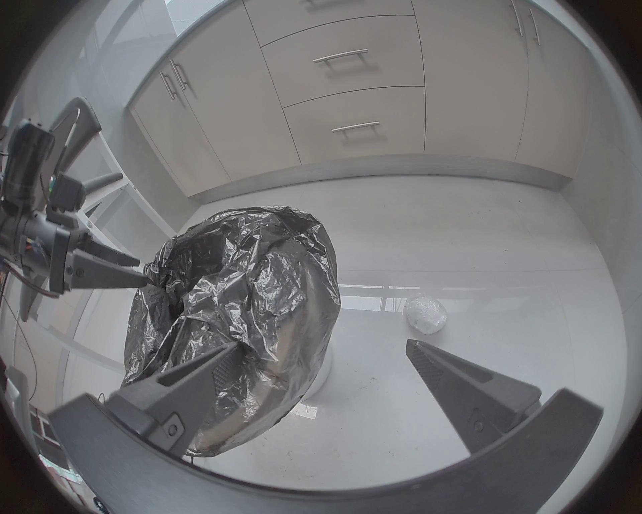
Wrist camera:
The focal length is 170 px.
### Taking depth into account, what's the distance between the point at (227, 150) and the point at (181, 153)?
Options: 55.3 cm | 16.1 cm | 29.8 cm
29.8 cm

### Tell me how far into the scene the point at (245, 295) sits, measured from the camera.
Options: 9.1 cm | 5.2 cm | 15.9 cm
9.1 cm

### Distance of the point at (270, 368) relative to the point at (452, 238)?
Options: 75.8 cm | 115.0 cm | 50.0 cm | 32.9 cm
50.0 cm

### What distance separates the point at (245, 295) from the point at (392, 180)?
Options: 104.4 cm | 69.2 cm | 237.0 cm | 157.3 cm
69.2 cm

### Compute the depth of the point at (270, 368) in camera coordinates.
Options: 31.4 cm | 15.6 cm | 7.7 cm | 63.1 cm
7.7 cm

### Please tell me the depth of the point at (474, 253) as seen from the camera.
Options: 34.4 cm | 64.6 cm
34.4 cm

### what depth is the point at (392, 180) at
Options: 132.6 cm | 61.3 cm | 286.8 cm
61.3 cm

